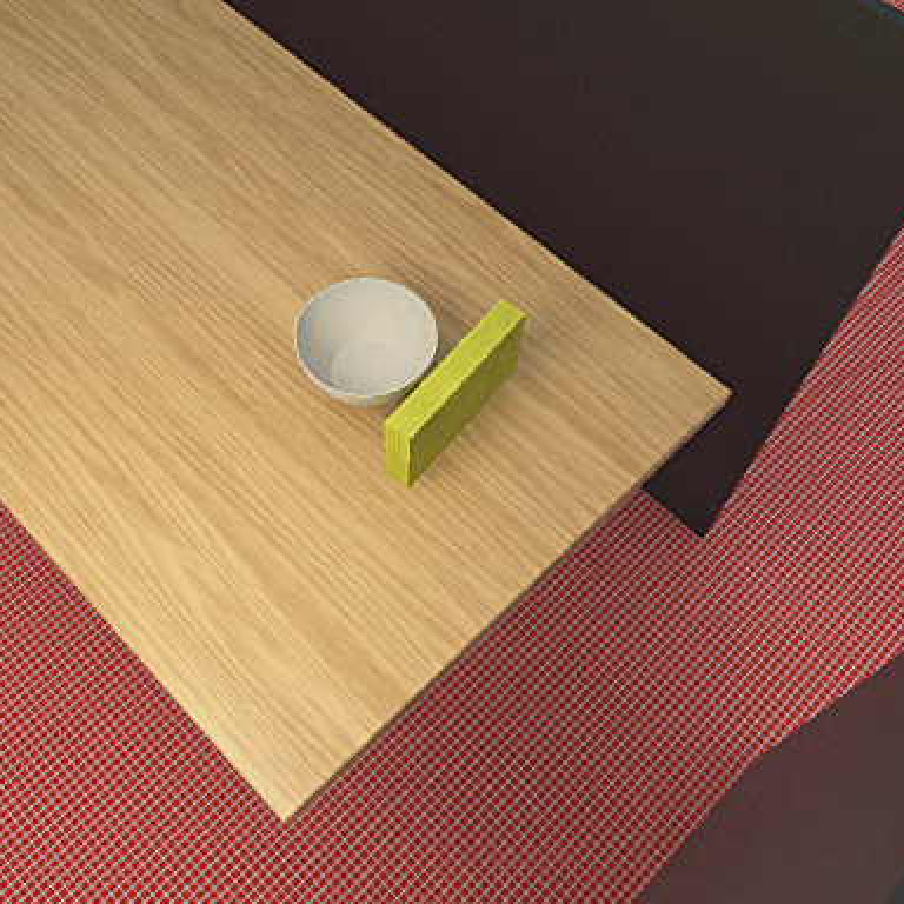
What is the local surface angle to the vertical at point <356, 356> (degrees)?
89 degrees
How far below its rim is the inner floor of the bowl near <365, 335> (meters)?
0.069 m
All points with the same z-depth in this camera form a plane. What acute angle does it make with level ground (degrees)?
29 degrees
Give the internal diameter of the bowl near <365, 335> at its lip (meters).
0.146 m
